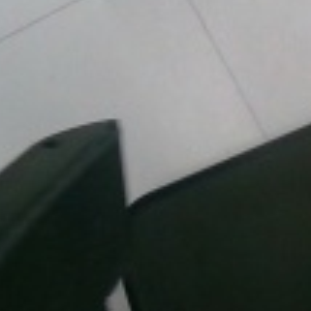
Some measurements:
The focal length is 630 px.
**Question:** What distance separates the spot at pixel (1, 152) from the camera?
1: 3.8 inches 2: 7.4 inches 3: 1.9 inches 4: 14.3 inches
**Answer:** 2

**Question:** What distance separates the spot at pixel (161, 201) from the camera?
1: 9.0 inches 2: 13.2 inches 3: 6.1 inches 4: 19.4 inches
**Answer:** 3

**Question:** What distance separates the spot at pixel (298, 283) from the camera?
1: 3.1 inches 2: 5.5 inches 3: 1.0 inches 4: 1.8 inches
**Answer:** 2

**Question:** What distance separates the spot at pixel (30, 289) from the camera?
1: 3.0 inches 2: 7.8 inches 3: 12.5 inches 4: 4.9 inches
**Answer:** 1

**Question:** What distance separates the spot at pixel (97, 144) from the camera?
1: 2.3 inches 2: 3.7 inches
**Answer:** 2

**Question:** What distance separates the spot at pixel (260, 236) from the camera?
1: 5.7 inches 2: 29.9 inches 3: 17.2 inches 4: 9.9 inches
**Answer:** 1

